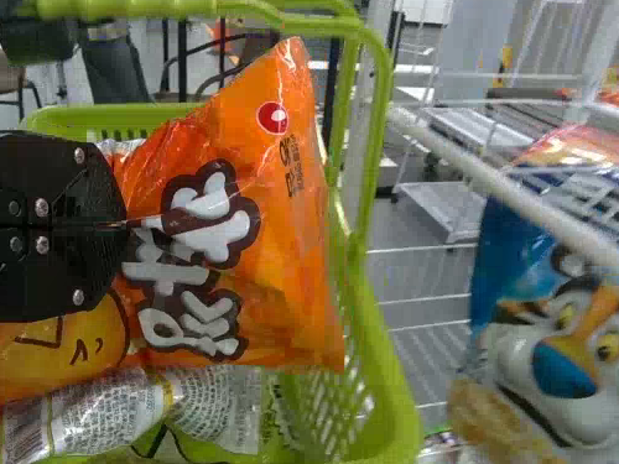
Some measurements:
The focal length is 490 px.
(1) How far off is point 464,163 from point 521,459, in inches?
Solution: I'd say 10.5 in.
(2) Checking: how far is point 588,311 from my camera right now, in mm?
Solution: The camera is 383 mm from point 588,311.
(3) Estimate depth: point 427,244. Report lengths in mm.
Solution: Point 427,244 sits about 2192 mm away.
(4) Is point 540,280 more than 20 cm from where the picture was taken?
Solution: yes
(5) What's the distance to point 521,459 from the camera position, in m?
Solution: The depth is 0.410 m.
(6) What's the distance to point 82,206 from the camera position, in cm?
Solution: It's roughly 14.8 cm from the lens.
